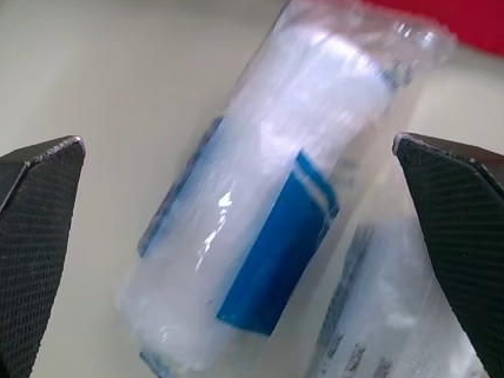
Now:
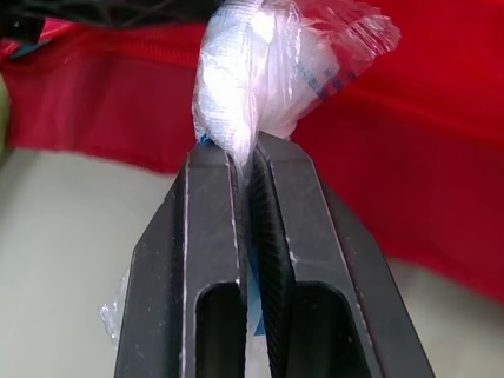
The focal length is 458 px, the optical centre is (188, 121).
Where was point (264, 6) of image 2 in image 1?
out of view
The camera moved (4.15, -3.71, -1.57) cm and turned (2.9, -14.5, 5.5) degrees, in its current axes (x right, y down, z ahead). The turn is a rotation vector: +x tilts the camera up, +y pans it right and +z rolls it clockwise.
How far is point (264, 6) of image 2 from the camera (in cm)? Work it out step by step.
Match in image 1: out of view, so can't triangulate
Depth by eye ≈ 10.0 cm
